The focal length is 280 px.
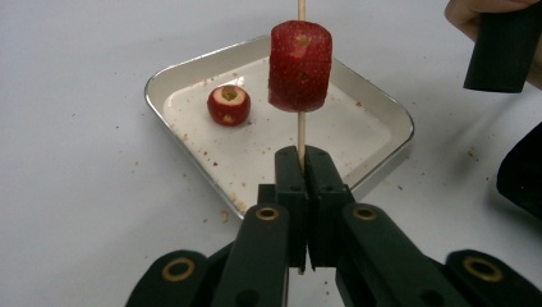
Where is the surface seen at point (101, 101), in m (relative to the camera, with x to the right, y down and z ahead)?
(-0.122, -0.037, 0.198)

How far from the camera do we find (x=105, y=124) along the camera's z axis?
0.609 ft

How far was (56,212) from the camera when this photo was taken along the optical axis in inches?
5.73

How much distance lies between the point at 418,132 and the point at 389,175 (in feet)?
0.190

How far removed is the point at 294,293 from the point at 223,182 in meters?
0.072

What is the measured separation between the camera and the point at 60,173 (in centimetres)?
16.0

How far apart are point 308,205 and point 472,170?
7.20 inches

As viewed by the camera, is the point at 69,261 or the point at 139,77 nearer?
the point at 69,261

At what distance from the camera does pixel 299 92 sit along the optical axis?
7.6 cm

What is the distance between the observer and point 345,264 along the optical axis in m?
0.069

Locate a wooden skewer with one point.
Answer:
[302, 131]

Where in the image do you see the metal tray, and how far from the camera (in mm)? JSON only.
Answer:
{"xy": [376, 101], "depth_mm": 219}

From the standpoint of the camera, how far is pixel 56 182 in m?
0.156

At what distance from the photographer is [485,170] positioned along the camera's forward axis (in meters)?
0.203

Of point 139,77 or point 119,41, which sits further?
point 119,41

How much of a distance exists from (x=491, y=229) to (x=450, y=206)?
2.6 cm

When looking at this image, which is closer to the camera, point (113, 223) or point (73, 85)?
point (113, 223)

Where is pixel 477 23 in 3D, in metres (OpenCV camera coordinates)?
(0.104, -0.065, 0.138)

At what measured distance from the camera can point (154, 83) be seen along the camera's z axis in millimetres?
191
